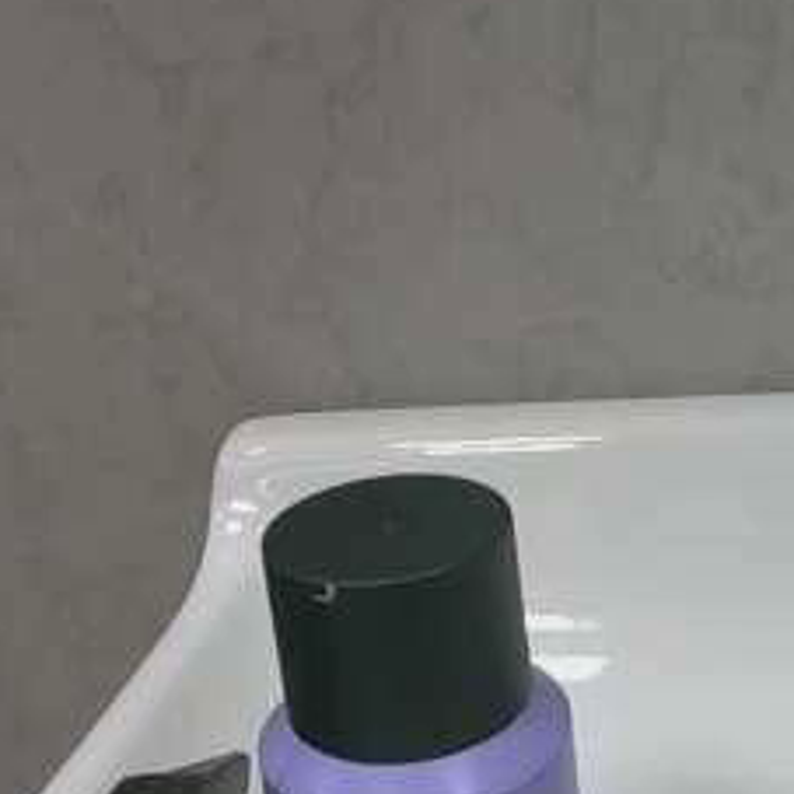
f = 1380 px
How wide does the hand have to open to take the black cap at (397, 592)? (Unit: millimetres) Approx. 31mm.
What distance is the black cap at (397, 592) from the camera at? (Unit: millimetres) Approx. 172mm.
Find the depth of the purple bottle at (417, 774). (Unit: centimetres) Approx. 17.7cm.
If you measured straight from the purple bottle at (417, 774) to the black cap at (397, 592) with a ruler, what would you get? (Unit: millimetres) Approx. 25mm.
